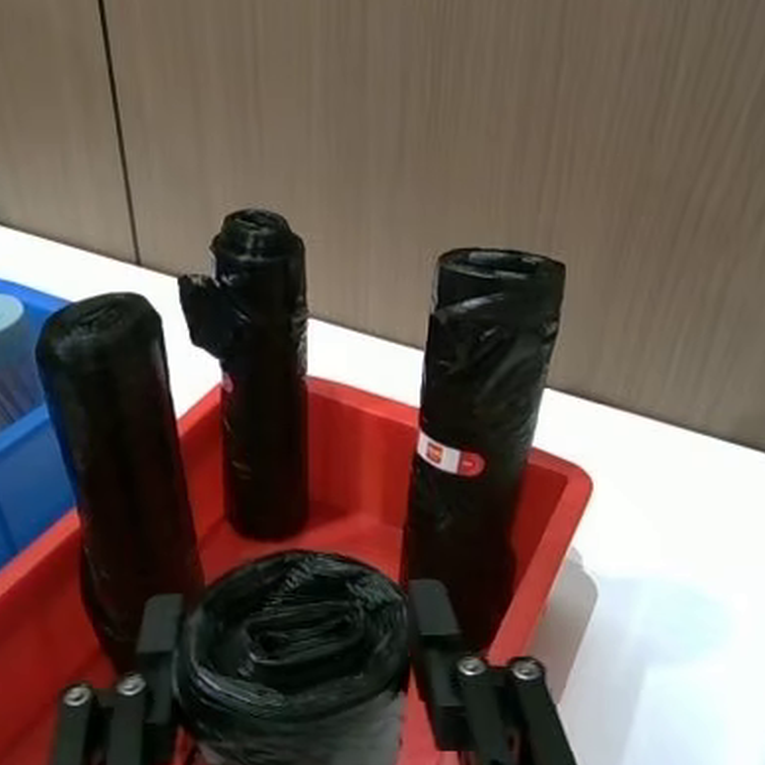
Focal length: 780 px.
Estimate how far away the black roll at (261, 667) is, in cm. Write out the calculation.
Real size ≈ 4.3 cm
Endpoints: (172, 667), (409, 667)
Size in pixels = 409 - 172 = 237 px
Depth = focal length * real size / size in pixels = 780 * 4.3 / 237 = 14.2 cm
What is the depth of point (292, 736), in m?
0.132
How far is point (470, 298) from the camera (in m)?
0.270
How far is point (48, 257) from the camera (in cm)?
67.8
